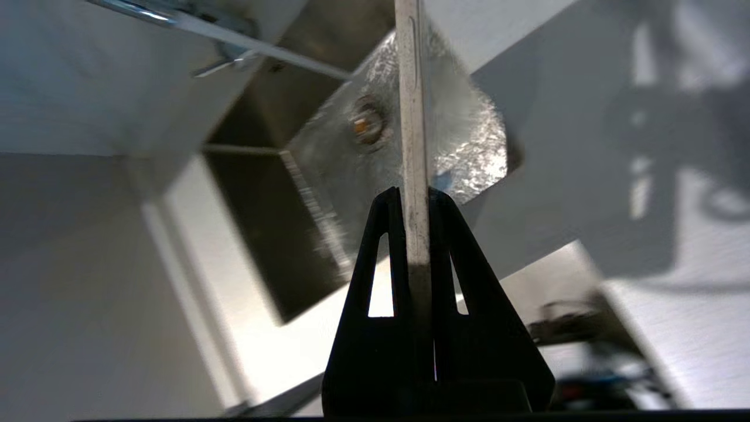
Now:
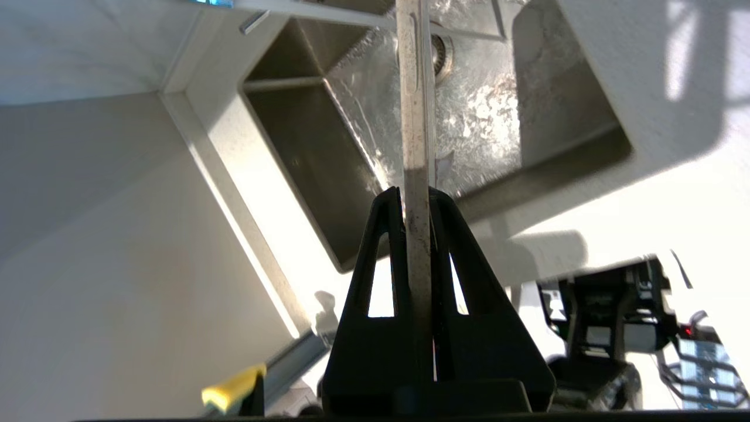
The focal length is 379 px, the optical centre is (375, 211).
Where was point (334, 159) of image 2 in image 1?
[285, 218]
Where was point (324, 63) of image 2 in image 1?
[281, 135]
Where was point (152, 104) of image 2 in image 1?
[116, 166]
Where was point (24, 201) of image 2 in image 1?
out of view
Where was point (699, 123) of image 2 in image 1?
[561, 126]
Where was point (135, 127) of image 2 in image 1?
[94, 182]
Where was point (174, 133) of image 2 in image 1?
[133, 192]
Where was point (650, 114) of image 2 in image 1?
[526, 125]
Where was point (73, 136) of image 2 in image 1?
[29, 182]
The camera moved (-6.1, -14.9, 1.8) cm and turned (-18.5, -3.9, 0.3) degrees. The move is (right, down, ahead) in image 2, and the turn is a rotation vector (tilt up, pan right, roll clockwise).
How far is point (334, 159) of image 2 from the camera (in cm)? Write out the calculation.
Same point in image 1: (285, 218)
Lens distortion: small
With the camera's turn undone = (285, 218) rotated by (18.5, 3.9, -0.3) degrees = (308, 93)
Parallax in y = 93 - 159 = -66 px
Pixels from centre = 93 - 211 = -118 px
Depth = (focal length * move down - pixels from centre * move ahead) / parallax = (379 * (-14.9) - (-118) * 1.8) / (-66) = (-5647.1 - (-212.4)) / (-66) = -5434.7 / (-66) = 82.3 cm
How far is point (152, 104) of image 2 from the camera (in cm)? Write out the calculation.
Same point in image 1: (116, 166)
Lens distortion: small
With the camera's turn undone = (116, 166) rotated by (18.5, 3.9, -0.3) degrees = (130, 39)
Parallax in y = 39 - 104 = -65 px
Pixels from centre = 39 - 211 = -172 px
Depth = (focal length * move down - pixels from centre * move ahead) / parallax = (379 * (-14.9) - (-172) * 1.8) / (-65) = (-5647.1 - (-309.6)) / (-65) = -5337.5 / (-65) = 82.1 cm
